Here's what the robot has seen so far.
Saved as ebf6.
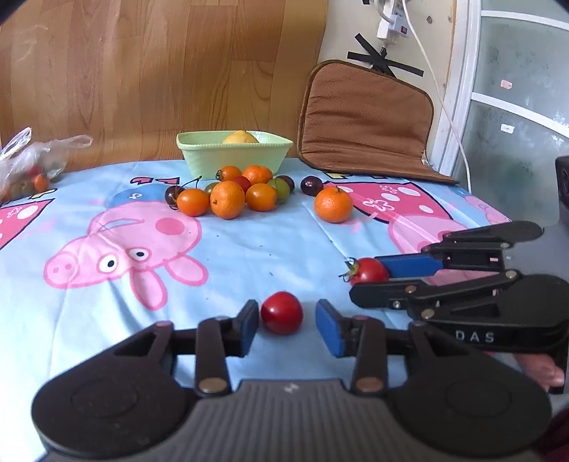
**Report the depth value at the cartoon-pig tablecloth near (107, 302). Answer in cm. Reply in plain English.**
Maybe 15.0 cm.

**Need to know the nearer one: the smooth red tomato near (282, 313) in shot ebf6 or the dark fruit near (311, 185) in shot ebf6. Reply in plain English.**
The smooth red tomato is closest.

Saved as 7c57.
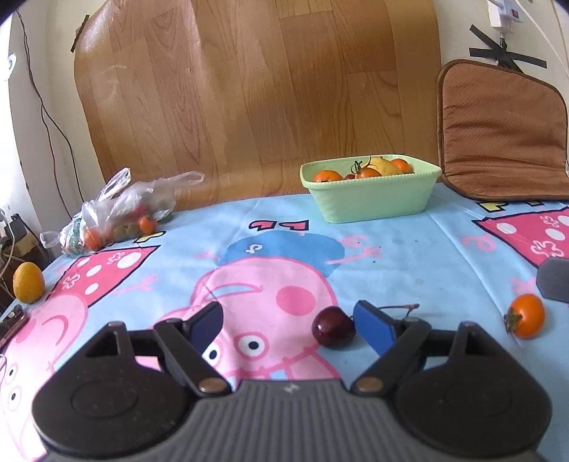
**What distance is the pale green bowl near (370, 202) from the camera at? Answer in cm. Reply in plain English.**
Close to 28.2 cm.

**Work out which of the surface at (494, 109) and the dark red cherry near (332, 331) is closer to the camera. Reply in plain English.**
Looks like the dark red cherry near (332, 331).

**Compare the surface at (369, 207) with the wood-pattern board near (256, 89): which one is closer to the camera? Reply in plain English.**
Should be the surface at (369, 207).

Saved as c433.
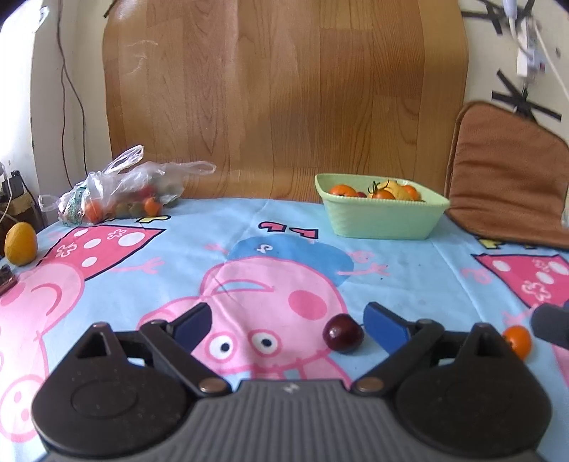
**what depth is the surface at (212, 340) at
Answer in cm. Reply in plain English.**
Estimated at 16.8 cm.

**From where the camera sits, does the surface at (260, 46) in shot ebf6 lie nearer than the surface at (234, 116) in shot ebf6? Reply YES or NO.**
YES.

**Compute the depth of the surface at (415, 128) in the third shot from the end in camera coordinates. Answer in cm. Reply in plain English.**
Estimated at 60.5 cm.

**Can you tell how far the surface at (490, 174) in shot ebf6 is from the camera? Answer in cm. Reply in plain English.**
It's about 53.9 cm away.

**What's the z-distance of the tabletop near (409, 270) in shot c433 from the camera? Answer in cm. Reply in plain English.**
Around 24.6 cm.

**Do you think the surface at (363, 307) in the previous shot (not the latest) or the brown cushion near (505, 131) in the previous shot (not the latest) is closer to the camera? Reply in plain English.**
The surface at (363, 307) in the previous shot (not the latest) is nearer.

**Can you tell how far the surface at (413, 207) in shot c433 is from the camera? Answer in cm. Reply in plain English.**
Somewhere near 28.0 cm.

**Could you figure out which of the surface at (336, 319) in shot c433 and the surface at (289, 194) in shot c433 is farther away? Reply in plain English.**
It would be the surface at (289, 194) in shot c433.

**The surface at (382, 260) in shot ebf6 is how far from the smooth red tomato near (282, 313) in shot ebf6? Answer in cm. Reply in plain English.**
9.5 cm or so.

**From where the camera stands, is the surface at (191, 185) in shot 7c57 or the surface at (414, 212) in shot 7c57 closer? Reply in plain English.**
The surface at (414, 212) in shot 7c57 is closer to the camera.

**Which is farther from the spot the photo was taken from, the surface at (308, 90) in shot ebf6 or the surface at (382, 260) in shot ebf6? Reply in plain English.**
It would be the surface at (308, 90) in shot ebf6.

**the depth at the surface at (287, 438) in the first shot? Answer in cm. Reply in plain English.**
The depth is 4.2 cm.

